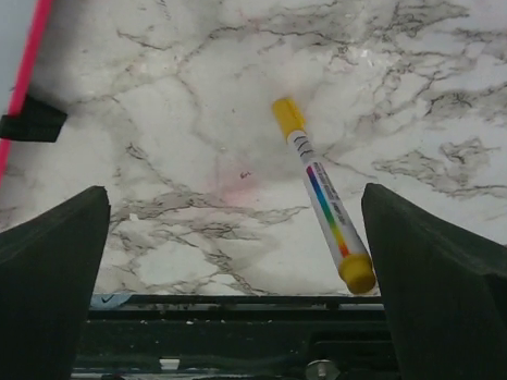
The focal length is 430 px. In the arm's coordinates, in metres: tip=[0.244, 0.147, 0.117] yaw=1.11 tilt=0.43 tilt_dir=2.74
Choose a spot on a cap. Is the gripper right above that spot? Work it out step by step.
Cap: at (288, 117)
Going straight down, the gripper lands at: (248, 92)
Offset right in the image ≈ 0.022 m
Offset up in the image ≈ -0.009 m
Image right, in the arm's axes = (cos(yaw), sin(yaw)) = (cos(1.11), sin(1.11)) = (0.445, 0.896)
Image up, in the arm's axes = (-sin(yaw), cos(yaw)) = (-0.896, 0.445)
Move = offset right × image right + offset up × image up = 0.022 × (0.445, 0.896) + (-0.009) × (-0.896, 0.445) = (0.018, 0.016) m
New position = tip + move = (0.244, 0.147) + (0.018, 0.016) = (0.262, 0.163) m
Distance to move = √(0.018² + 0.016²) = 0.024 m
Lined up (within 0.02 m)? 0.024 ≥ 0.02, so no
